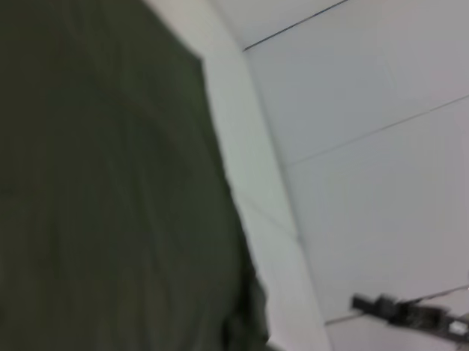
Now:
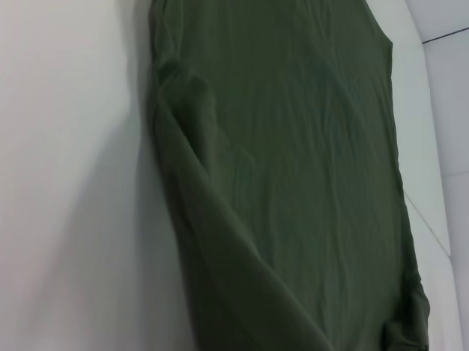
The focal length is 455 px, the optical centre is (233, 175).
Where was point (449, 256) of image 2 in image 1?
[296, 237]
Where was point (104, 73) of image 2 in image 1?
out of view
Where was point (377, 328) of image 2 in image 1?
[217, 327]
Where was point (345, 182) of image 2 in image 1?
[164, 200]
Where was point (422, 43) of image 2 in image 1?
[243, 50]
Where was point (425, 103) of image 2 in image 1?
[254, 105]
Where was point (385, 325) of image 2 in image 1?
[226, 320]
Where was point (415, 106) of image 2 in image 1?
[242, 110]
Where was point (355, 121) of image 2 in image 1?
[170, 140]
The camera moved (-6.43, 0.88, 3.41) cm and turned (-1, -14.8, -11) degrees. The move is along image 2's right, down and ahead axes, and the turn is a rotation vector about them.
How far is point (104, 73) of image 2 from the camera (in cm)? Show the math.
Match in image 1: out of view, so can't triangulate
Estimated depth ≈ 21.3 cm
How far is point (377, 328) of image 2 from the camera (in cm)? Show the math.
Match in image 1: (217, 327)
Lens distortion: small
Corrected for the turn = (217, 327) rotated by (1, 14.8, 11) degrees = (307, 326)
Shift in x = 307 - 377 = -70 px
Pixels from centre = 307 - 233 = 74 px
Depth = (focal length × move right - pixels from centre × move ahead) / shift = (455 × (-6.43) - 74 × 3.41) / (-70) = (-2925.65 - 252.34) / (-70) = -3177.99 / (-70) = 45.4 cm
